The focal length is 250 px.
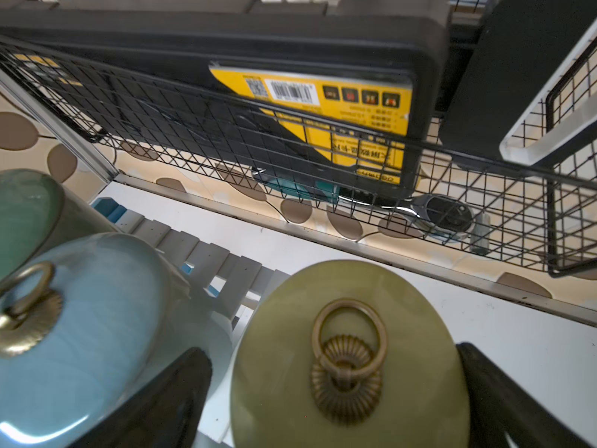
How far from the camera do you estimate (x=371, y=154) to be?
113 mm

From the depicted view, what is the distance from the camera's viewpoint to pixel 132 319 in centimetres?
10.3

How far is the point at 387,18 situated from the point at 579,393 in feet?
1.80

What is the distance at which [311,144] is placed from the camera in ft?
0.40

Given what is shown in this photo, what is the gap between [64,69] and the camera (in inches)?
5.93

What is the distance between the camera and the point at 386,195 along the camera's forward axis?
0.450 ft

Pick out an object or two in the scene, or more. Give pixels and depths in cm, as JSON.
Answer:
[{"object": "yellow-green canister", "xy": [348, 349], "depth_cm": 7.1}]

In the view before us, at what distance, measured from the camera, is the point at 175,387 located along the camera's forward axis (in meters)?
0.09

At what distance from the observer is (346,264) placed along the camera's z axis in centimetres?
9.0

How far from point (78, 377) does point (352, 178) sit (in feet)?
0.44

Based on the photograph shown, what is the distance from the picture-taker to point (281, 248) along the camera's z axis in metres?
0.53

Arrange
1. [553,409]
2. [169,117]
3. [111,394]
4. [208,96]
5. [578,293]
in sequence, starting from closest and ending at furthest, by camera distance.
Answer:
[111,394] < [208,96] < [169,117] < [553,409] < [578,293]

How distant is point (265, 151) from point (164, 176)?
497 millimetres

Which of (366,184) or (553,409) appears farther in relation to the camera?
(553,409)

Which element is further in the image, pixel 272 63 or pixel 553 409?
pixel 553 409

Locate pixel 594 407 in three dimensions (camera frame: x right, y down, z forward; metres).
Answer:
(0.428, 0.248, 0.322)

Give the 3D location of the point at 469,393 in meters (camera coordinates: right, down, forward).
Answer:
(0.059, 0.054, 0.081)

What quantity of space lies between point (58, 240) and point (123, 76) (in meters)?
0.08
